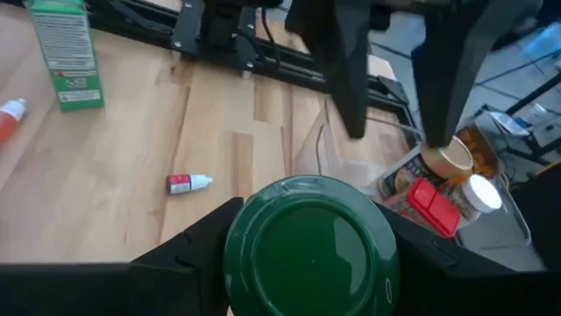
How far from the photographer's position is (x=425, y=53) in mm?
167

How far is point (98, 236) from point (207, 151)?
14.5 cm

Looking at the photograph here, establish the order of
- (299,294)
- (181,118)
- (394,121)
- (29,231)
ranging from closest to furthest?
(299,294)
(29,231)
(181,118)
(394,121)

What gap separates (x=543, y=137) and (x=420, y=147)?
3047 mm

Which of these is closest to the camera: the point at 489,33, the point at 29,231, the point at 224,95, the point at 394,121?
the point at 489,33

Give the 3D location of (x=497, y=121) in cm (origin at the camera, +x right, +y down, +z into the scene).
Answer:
(188.7, -32.7, 242.4)

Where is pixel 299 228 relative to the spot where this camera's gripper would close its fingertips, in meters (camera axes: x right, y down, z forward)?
(-0.005, -0.001, -0.038)

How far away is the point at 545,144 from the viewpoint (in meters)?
2.415

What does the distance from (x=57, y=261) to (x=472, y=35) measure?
331mm

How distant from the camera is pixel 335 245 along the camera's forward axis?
70 millimetres

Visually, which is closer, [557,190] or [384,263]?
[384,263]

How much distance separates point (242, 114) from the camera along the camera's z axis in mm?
406

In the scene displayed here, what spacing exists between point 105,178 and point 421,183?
34.7 centimetres

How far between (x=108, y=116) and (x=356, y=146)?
35.2cm

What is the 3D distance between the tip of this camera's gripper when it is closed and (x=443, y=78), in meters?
0.104

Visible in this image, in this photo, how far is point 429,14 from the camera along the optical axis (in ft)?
0.522

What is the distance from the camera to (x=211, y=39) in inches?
16.44

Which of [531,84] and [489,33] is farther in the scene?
[531,84]

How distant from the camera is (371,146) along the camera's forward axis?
47.6 cm

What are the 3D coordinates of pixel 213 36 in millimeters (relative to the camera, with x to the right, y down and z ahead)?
(-95, -180, 414)

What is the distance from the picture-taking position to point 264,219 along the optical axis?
0.072m

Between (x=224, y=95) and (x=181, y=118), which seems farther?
(x=224, y=95)

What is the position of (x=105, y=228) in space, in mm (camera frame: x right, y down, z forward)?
(-161, 64, 263)

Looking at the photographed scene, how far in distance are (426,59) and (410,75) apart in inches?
109.94

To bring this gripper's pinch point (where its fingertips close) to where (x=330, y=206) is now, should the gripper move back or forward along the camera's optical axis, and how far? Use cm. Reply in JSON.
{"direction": "back", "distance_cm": 3.7}

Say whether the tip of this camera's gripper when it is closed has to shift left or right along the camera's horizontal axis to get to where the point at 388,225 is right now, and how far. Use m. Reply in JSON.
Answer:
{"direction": "right", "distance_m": 0.019}

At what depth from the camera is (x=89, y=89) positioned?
0.300 m
